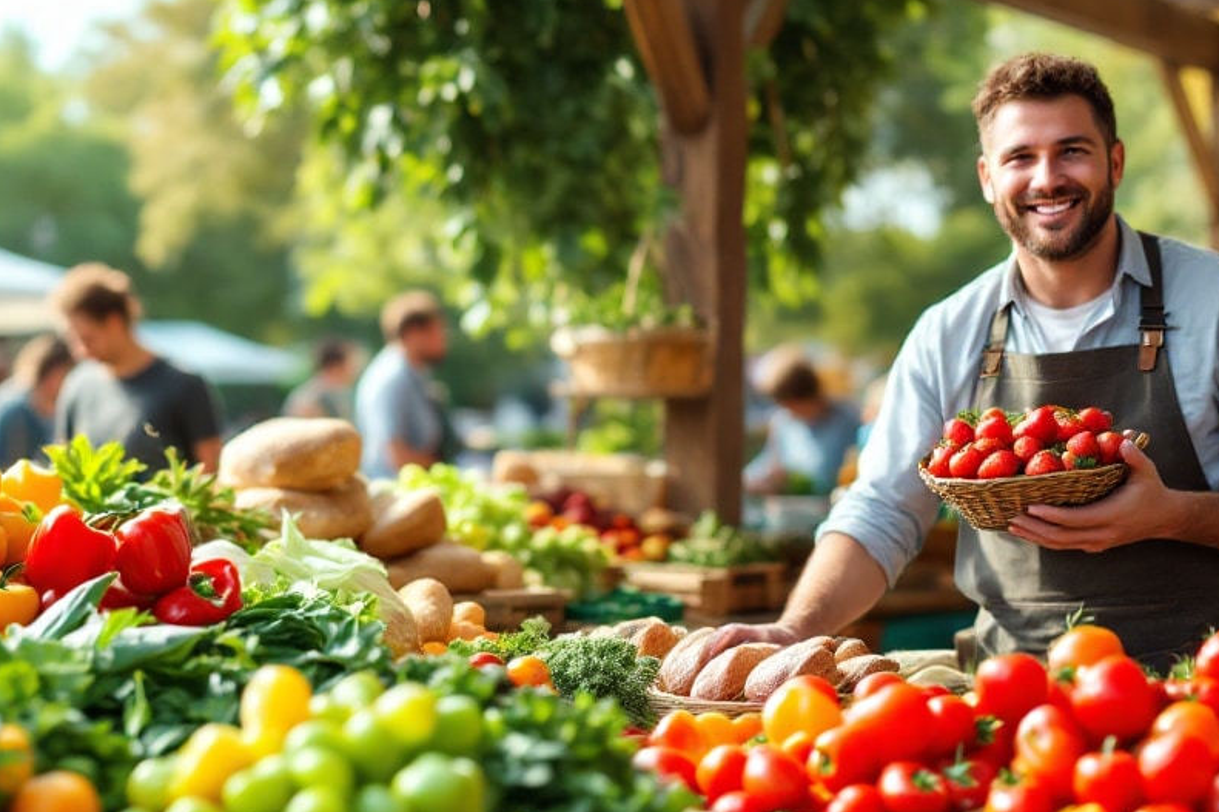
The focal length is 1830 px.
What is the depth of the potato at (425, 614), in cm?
397.5
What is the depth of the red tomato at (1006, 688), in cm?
251.6
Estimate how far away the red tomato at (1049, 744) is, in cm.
231.6
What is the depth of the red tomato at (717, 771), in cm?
255.1
